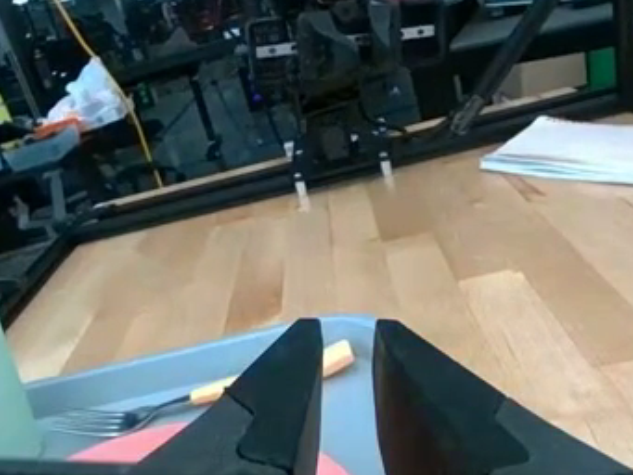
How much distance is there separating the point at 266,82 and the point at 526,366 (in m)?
0.36

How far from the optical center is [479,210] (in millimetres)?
594

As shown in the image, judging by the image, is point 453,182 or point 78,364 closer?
point 78,364

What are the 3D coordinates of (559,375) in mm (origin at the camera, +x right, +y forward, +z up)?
(141, 354, -81)

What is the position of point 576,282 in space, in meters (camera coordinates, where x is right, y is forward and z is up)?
(0.186, 0.437, -0.033)

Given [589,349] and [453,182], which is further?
[453,182]

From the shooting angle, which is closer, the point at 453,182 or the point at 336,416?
the point at 336,416

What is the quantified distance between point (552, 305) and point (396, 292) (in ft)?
0.39

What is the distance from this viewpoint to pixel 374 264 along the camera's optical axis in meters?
0.54

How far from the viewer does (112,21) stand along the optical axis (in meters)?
3.33

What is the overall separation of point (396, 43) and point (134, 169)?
2.43m

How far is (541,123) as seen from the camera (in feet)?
2.46

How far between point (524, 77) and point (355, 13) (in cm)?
59.5

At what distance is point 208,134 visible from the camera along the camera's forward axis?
3.55m

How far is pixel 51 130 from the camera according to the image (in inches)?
85.31

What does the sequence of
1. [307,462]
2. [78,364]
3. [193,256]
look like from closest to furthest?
[307,462] < [78,364] < [193,256]

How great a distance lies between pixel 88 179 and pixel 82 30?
1443 millimetres

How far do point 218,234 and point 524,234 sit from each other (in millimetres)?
350

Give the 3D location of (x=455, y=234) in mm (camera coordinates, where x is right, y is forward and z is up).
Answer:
(127, 558, 3)

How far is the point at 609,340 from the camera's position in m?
0.37

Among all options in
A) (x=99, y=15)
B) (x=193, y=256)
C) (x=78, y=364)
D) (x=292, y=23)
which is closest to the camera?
(x=78, y=364)

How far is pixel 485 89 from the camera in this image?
0.77m

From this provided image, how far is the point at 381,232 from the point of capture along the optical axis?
60.3 cm
